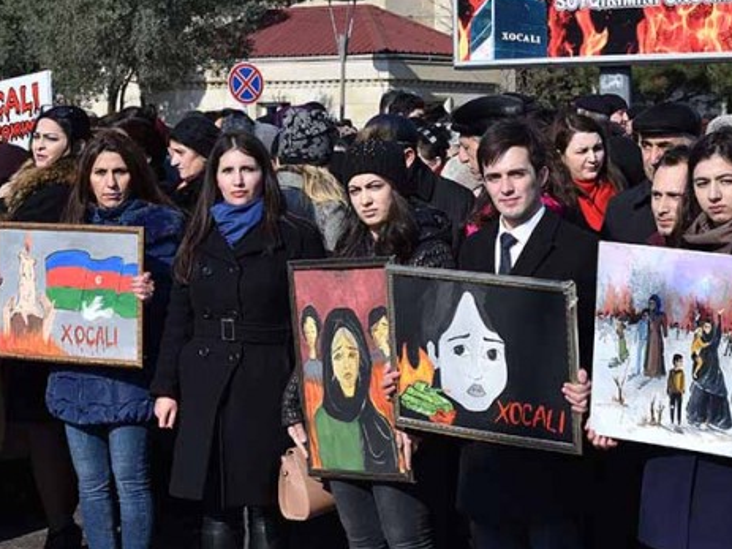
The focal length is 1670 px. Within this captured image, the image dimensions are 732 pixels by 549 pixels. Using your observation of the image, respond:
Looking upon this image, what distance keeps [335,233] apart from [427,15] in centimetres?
5453

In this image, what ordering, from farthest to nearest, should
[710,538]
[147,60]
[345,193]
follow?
[147,60] → [345,193] → [710,538]

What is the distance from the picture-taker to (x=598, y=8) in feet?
78.8

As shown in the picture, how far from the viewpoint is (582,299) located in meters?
5.67

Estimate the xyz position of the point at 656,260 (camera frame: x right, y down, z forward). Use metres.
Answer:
(0.92, -0.04, 5.24)

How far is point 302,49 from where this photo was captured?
53701 millimetres

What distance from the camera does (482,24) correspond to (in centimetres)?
2547

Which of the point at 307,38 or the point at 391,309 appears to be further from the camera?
the point at 307,38

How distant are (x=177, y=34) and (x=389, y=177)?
149 ft

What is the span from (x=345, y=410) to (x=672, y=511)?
4.87ft

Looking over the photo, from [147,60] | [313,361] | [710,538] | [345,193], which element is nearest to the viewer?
[710,538]

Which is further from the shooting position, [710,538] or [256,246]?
[256,246]

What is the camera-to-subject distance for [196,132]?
8139 mm

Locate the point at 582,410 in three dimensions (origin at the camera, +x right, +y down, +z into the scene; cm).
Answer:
(71, 45, 547)

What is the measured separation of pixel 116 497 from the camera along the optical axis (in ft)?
24.7

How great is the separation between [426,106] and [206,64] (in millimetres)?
42260

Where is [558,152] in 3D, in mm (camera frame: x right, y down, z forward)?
(886, -561, 7635)

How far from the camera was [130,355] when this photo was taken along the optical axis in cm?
702

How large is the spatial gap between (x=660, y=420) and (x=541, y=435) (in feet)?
1.59

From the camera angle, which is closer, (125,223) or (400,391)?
(400,391)

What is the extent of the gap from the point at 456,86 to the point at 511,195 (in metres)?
48.8

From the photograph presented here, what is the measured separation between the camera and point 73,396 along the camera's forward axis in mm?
7183

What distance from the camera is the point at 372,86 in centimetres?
5253
